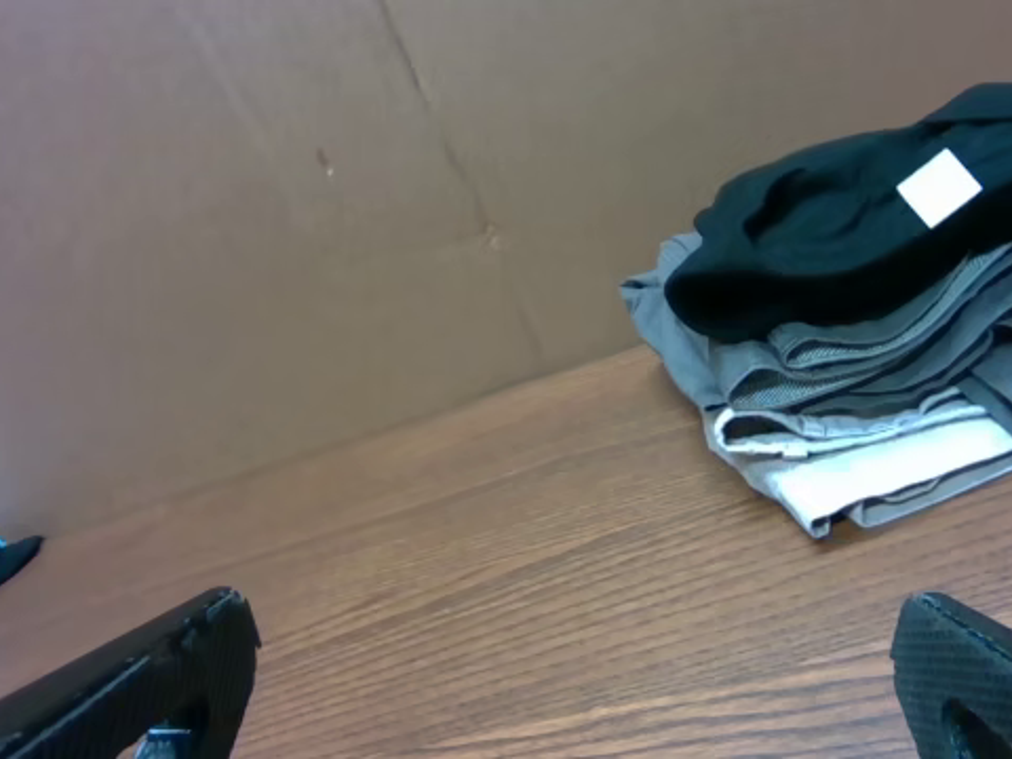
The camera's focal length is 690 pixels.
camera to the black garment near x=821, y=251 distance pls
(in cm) It's about 32 centimeters away.
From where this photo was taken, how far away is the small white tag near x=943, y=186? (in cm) Roughly 31 centimeters from the viewpoint.
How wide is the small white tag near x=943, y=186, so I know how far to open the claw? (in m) My estimate is 0.03 meters.
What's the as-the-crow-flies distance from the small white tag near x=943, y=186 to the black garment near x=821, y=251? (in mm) ~58 millimeters
